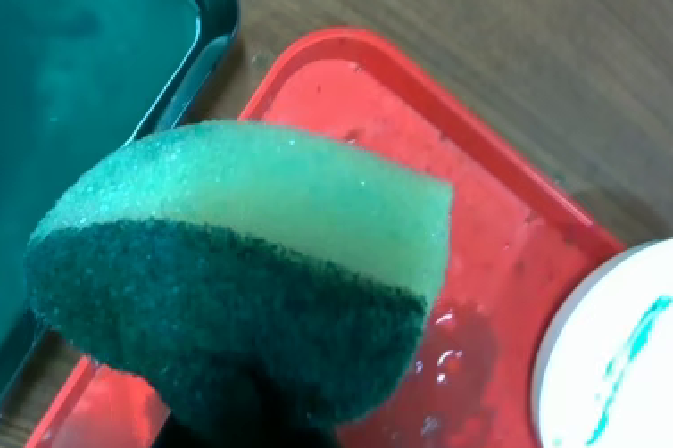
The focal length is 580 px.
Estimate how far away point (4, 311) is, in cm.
26.6
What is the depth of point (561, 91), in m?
0.357
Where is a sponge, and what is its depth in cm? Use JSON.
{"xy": [238, 252], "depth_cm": 7.0}
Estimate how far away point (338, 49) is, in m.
0.299
